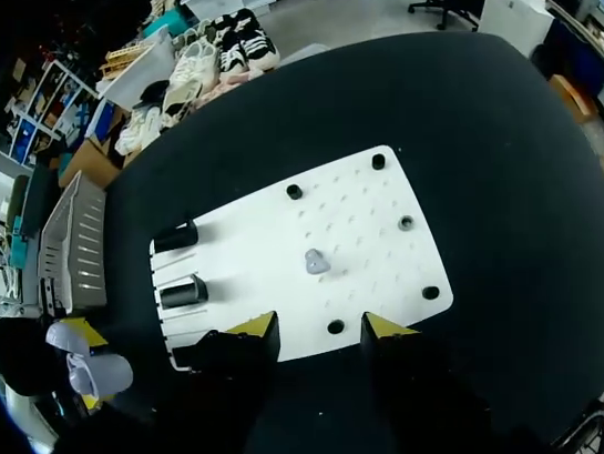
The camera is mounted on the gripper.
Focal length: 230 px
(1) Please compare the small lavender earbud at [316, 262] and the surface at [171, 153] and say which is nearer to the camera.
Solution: The small lavender earbud at [316, 262]
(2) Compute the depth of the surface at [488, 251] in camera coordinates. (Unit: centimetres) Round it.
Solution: Approx. 16 centimetres
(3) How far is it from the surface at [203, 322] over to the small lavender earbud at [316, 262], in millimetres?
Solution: Approx. 140 millimetres
